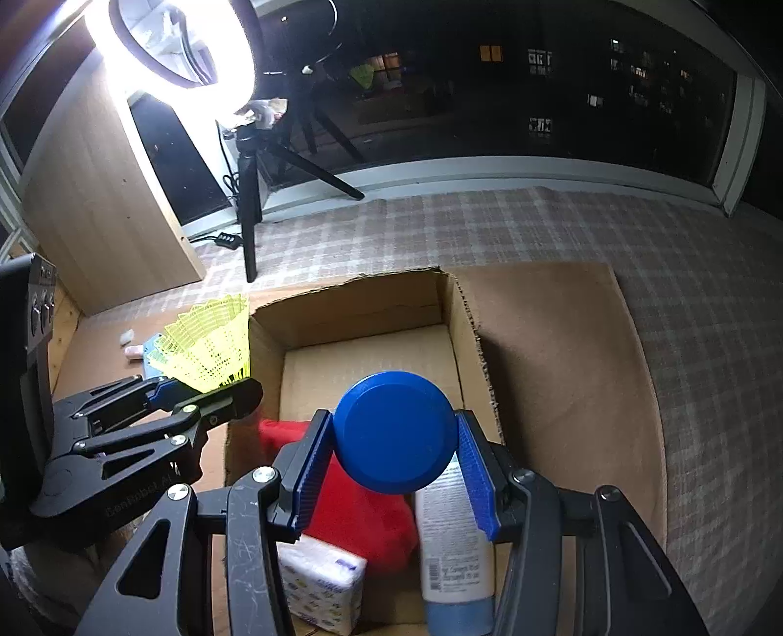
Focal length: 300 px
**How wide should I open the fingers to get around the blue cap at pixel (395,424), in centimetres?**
I'd estimate 4.4 cm.

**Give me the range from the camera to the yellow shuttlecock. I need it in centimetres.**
About 14.2 cm.

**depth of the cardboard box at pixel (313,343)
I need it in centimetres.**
It's about 26.9 cm away.

